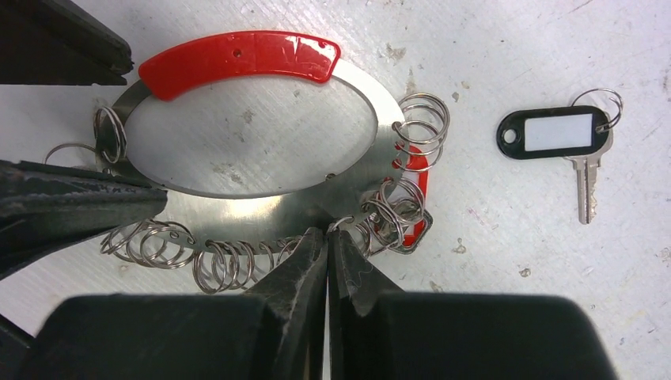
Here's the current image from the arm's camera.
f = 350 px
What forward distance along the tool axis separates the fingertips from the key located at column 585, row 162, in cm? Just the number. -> 2.9
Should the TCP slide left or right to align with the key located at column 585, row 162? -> right
